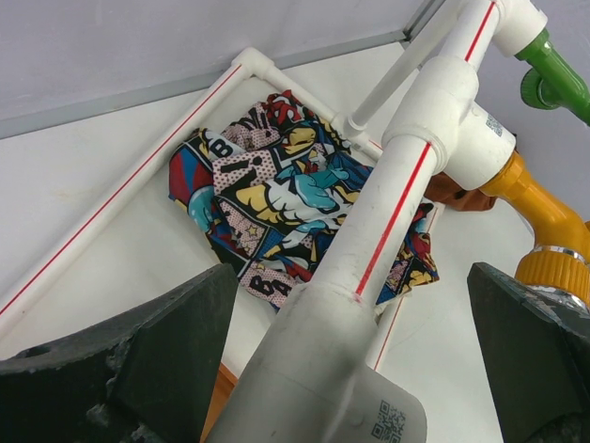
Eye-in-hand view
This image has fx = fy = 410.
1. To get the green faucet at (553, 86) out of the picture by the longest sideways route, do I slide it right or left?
left
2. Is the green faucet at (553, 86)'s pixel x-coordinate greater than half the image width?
yes
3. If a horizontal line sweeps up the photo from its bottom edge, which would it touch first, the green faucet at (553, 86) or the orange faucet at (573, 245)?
the orange faucet
